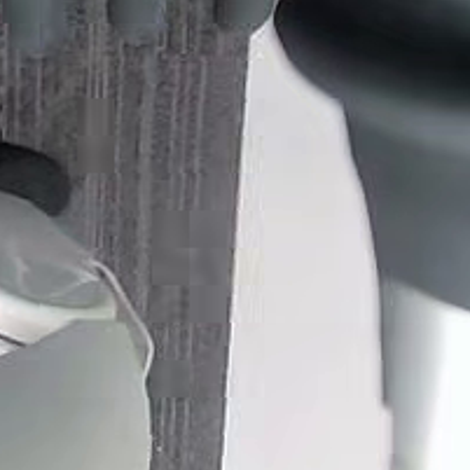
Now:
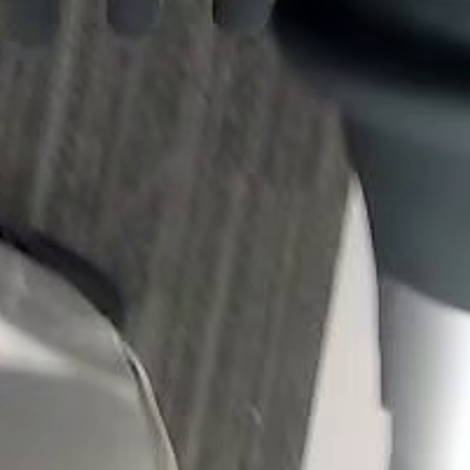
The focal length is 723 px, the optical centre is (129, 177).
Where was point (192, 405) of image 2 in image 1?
[138, 259]
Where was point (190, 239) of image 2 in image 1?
[113, 124]
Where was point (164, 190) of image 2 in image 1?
[83, 86]
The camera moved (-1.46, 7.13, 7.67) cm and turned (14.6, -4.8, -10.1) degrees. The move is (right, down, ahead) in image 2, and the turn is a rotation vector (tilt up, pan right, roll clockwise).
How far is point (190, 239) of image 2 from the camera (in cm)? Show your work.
In image 1: (113, 124)
Lens distortion: small
Without the rotation = (113, 124) rotated by (-14.6, 4.8, 10.1) degrees = (167, 312)
Parallax in y = 312 - 239 = 73 px
Pixels from centre = 312 - 177 = 135 px
Depth = (focal length * move down - pixels from centre * move ahead) / parallax = (723 * 7.13 - 135 * 7.67) / 73 = (5154.99 - 1035.45) / 73 = 4119.54 / 73 = 56.4 cm
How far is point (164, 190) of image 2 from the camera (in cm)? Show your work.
In image 1: (83, 86)
Lens distortion: small
Without the rotation = (83, 86) rotated by (-14.6, 4.8, 10.1) degrees = (144, 269)
Parallax in y = 269 - 190 = 79 px
Pixels from centre = 269 - 177 = 92 px
Depth = (focal length * move down - pixels from centre * move ahead) / parallax = (723 * 7.13 - 92 * 7.67) / 79 = (5154.99 - 705.64) / 79 = 4449.35 / 79 = 56.3 cm
